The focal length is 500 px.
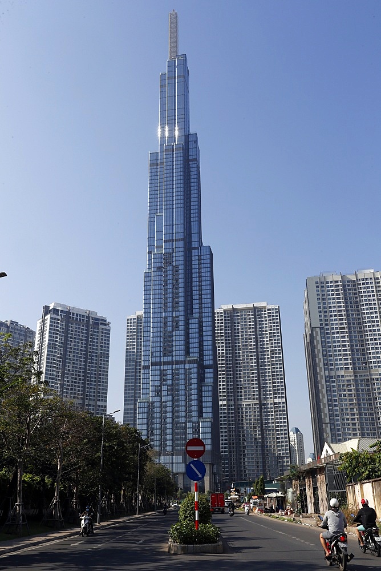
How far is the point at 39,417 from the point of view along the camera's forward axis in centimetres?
3209

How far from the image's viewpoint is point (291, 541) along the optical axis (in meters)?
20.9

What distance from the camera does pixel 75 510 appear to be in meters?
43.7

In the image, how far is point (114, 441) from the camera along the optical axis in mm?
49312

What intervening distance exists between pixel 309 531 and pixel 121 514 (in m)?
44.9

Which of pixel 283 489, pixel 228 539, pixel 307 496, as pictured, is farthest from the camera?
pixel 283 489

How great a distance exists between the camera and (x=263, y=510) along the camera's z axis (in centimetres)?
6588

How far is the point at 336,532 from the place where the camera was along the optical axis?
1212 centimetres

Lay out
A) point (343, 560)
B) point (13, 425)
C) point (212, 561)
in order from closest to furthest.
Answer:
point (343, 560) → point (212, 561) → point (13, 425)

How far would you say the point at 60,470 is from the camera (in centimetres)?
3672

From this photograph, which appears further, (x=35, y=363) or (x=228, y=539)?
(x=35, y=363)

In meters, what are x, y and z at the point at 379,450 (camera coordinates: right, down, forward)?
(10.38, 9.07, 27.50)

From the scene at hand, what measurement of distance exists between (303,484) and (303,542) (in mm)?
28600

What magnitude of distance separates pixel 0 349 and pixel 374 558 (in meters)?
19.9

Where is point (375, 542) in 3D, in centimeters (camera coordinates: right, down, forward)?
(564, 786, 1531)

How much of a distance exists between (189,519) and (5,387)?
9175mm

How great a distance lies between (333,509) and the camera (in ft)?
41.1

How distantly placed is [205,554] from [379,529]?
7.03 m

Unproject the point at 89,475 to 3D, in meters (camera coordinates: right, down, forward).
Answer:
(-8.47, 15.92, 41.91)

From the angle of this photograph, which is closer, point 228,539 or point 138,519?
point 228,539

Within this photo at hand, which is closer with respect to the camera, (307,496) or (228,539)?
(228,539)

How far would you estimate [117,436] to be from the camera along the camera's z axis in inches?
2009

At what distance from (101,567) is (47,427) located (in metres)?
23.9
